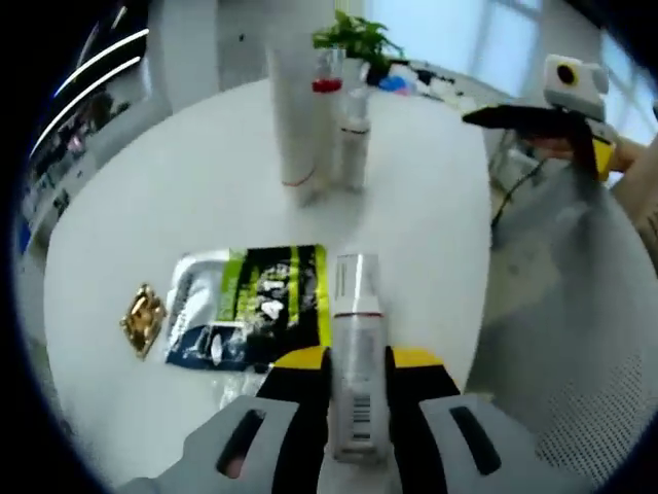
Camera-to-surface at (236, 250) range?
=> 19.4 cm.
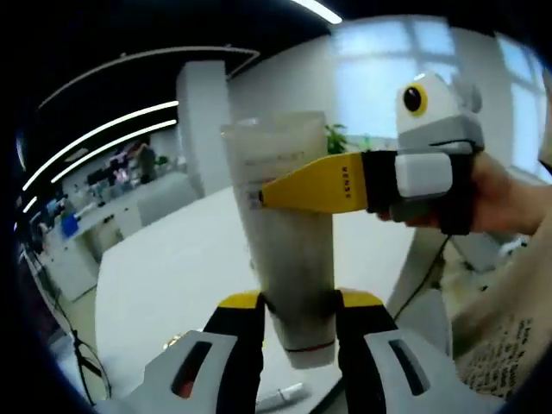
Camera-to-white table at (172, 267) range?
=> 52.4 cm.
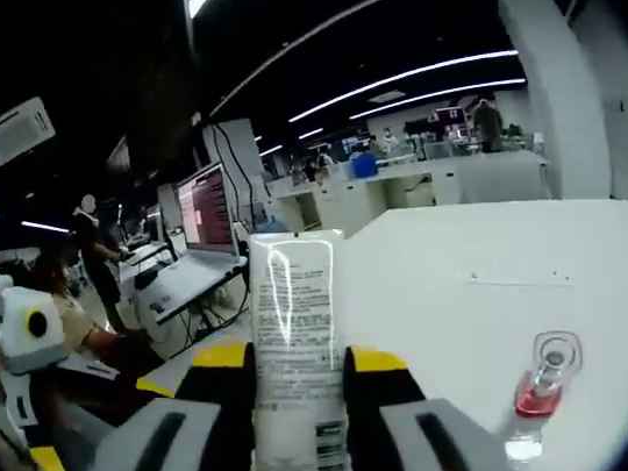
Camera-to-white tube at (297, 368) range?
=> 9.8 cm.
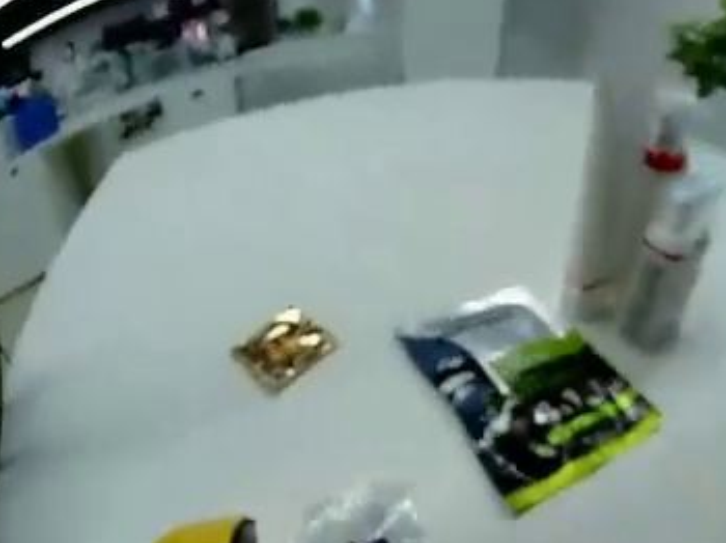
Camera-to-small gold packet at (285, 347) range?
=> 31.7 cm.
